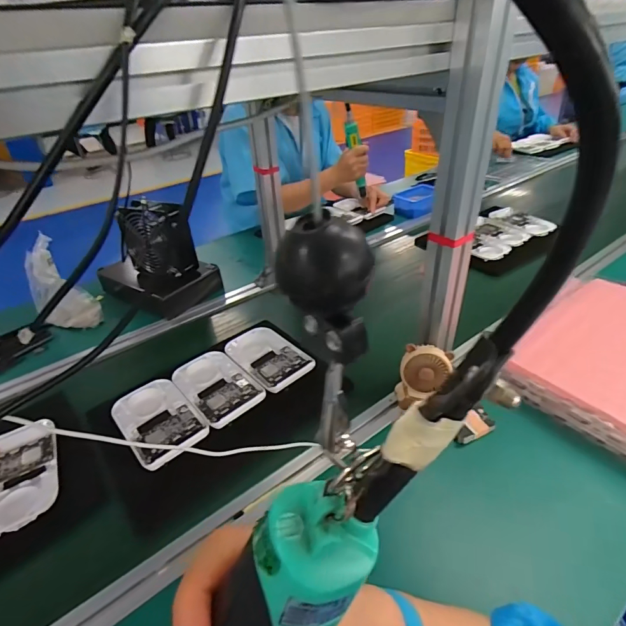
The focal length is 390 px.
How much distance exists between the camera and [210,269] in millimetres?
886

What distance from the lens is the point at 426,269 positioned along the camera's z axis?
0.52m

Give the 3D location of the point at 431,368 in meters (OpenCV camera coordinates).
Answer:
(0.162, 0.076, 0.542)

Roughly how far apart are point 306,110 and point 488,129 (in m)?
0.91

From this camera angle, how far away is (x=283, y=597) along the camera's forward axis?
12.2 centimetres

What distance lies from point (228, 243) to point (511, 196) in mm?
923

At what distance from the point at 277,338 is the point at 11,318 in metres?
0.60

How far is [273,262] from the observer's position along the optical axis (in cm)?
89.1

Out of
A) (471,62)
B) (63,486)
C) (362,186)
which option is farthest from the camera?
(362,186)

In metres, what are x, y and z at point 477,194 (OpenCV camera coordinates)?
(0.187, -0.134, 0.450)

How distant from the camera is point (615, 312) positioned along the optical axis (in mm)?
658

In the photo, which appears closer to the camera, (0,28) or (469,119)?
(0,28)

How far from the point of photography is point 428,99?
434mm

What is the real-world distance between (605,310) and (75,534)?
85.2 cm

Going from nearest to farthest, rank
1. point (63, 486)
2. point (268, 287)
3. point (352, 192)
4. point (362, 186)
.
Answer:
point (63, 486) < point (268, 287) < point (362, 186) < point (352, 192)

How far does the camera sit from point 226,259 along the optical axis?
3.784 ft

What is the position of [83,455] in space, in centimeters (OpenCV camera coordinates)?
(-33.1, 20.5, 56.9)

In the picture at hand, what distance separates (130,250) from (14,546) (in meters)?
0.51

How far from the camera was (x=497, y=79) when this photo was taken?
15.17 inches

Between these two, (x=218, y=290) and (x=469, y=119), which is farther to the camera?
(x=218, y=290)

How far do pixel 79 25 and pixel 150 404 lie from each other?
0.51 meters

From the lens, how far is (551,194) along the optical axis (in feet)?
4.20

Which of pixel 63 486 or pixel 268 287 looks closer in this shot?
pixel 63 486
